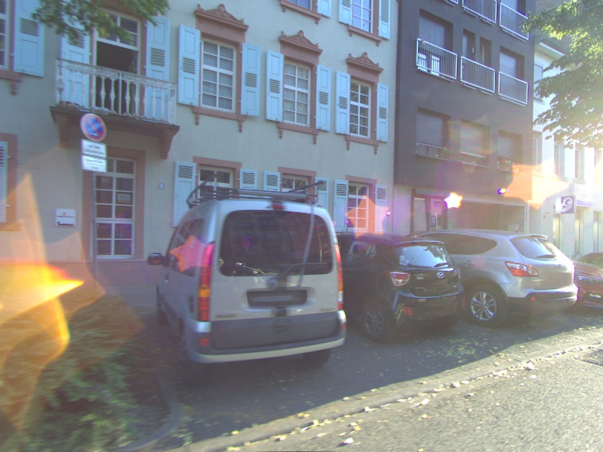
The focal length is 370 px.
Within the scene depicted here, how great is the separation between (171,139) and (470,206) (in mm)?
15910

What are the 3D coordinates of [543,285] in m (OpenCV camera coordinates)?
(3.82, 0.91, 5.87)

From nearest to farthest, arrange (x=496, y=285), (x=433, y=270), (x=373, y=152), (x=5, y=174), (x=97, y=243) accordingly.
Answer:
(x=433, y=270)
(x=496, y=285)
(x=5, y=174)
(x=97, y=243)
(x=373, y=152)

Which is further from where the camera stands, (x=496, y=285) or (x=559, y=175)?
(x=559, y=175)

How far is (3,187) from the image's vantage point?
7699mm

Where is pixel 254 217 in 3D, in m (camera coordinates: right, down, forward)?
(-0.46, -0.07, 3.60)

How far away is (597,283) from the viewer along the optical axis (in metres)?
7.32

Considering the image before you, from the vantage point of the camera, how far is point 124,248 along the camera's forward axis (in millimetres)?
9188

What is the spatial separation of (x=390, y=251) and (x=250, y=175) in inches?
237

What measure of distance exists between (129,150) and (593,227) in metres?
24.8

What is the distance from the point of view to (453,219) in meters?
19.7

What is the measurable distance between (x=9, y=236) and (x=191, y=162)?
416cm

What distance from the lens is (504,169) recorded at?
1649 cm

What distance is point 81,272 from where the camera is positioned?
27.5 feet

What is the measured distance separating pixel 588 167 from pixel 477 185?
34.4ft

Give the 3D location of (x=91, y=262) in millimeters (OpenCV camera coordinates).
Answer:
(-4845, 807, 8508)

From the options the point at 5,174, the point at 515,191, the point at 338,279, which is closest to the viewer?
the point at 338,279

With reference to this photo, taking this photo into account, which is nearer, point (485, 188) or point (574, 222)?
point (485, 188)

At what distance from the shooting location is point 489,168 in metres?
16.0

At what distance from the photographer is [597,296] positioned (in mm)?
7188

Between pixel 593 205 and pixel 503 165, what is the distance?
9.30 metres

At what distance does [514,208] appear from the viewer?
17815 mm

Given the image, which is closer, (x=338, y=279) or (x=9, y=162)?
(x=338, y=279)
